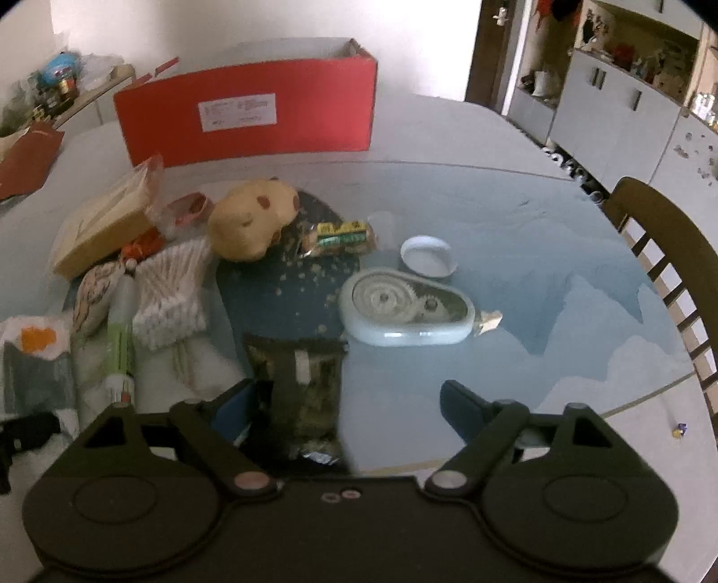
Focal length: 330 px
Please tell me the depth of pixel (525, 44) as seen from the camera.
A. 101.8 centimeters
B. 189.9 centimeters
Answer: B.
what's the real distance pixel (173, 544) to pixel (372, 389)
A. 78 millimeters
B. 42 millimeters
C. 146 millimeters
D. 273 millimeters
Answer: C.
